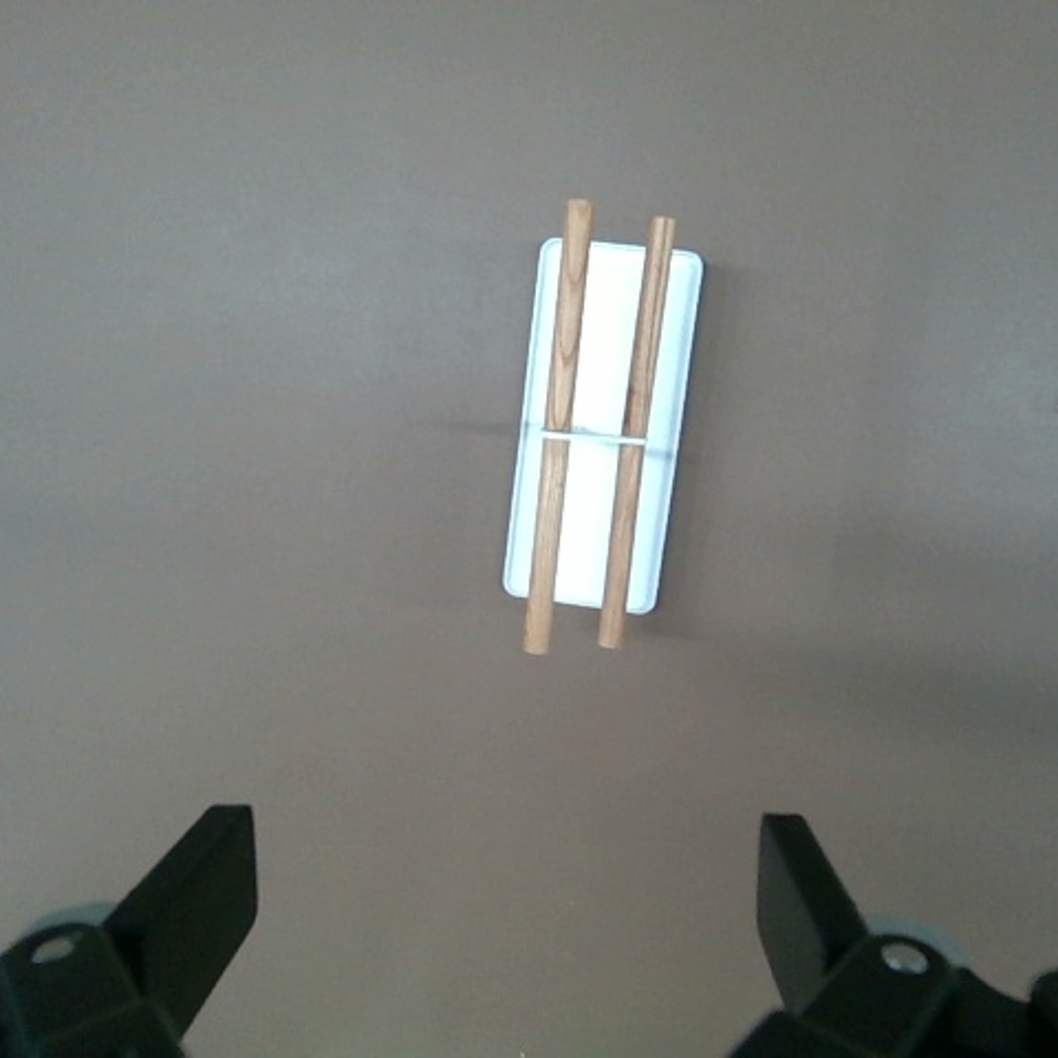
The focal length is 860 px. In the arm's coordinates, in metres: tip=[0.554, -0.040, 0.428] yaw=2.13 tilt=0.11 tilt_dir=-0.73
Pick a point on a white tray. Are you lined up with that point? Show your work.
White tray: pixel (616, 265)
Going straight down, the gripper lands at: (605, 578)
Error right in the image ≈ 0.004 m
Error up in the image ≈ 0.189 m
Image right, in the arm's axes = (cos(yaw), sin(yaw)) = (cos(2.13), sin(2.13)) = (-0.531, 0.848)
Image up, in the arm's axes = (-sin(yaw), cos(yaw)) = (-0.848, -0.531)
Move = error right × image right + error up × image up = 0.004 × (-0.531, 0.848) + 0.189 × (-0.848, -0.531) = (-0.162, -0.097) m
Target = tip + move = (0.554, -0.040) + (-0.162, -0.097) = (0.392, -0.137) m
Distance to move = √((-0.162)² + (-0.097)²) = 0.189 m
Lined up (within 0.02 m)? 0.189 ≥ 0.02, so no
